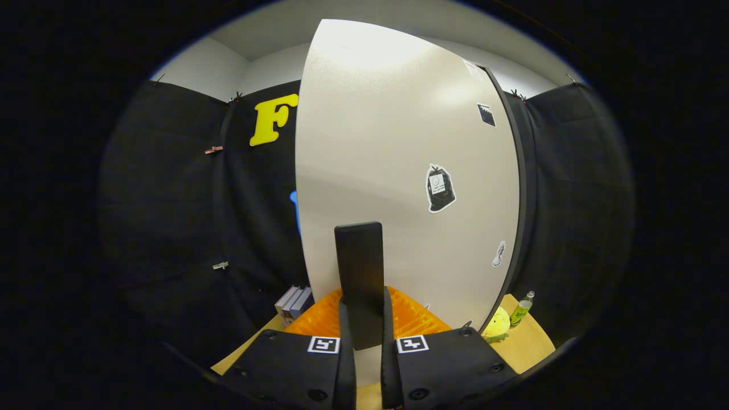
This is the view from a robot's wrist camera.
farther from lens, the yellow plush toy seen at 496,324 or the point at 242,123: The point at 242,123.
camera-to-point at 288,319 distance: 42.7 centimeters.
Euclidean distance the yellow plush toy seen at 496,324 to the point at 242,123: 145.3 centimeters.
camera-to-point at 217,244 distance: 66.2 centimeters.
sensor-to-point at 265,142 distance: 67.8 centimeters.
viewer distance to the point at 236,188: 69.5 centimeters.
the point at 243,222 depth value: 71.7 centimeters.
the point at 274,98 camera distance: 65.0 centimeters.
